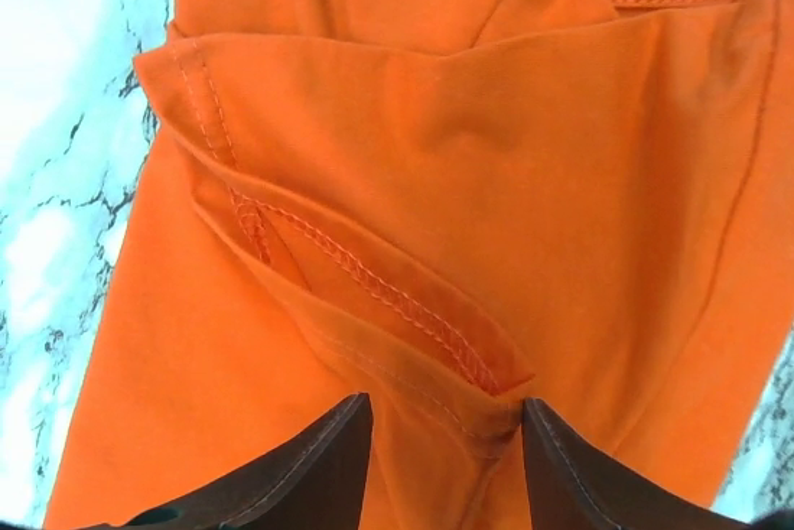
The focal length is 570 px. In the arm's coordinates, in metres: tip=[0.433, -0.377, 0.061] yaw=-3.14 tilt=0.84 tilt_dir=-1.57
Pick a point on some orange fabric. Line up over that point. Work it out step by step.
Orange fabric: at (454, 204)
Spot straight below the gripper: (442, 407)
Error right in the picture ≈ 0.003 m
Error up in the picture ≈ 0.059 m
Picture right, in the arm's axes = (cos(yaw), sin(yaw)) = (cos(-3.14), sin(-3.14)) = (-1.000, -0.002)
Picture up, in the arm's axes = (-sin(yaw), cos(yaw)) = (0.002, -1.000)
Move = error right × picture right + error up × picture up = 0.003 × (-1.000, -0.002) + 0.059 × (0.002, -1.000) = (-0.003, -0.059) m
Target = tip + move = (0.433, -0.377) + (-0.003, -0.059) = (0.430, -0.436) m
Length of the move = √((-0.003)² + (-0.059)²) = 0.059 m
Lined up already (within 0.02 m)? 0.059 ≥ 0.02, so no
